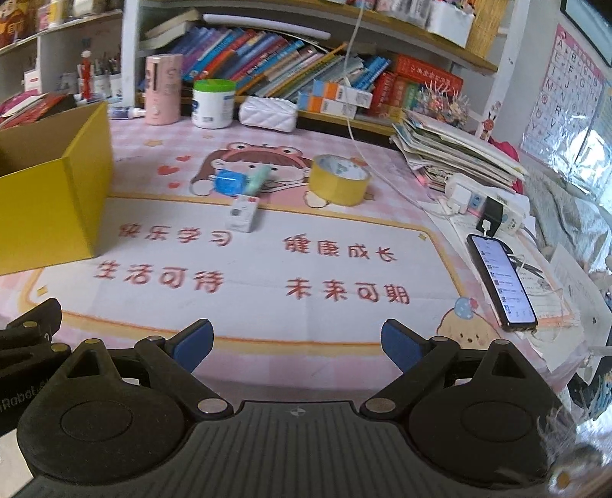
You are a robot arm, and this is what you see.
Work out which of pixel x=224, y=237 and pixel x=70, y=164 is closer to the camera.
pixel x=70, y=164
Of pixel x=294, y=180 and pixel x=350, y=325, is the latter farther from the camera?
nope
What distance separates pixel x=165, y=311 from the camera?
around 231 mm
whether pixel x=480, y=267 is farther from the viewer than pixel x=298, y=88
nope
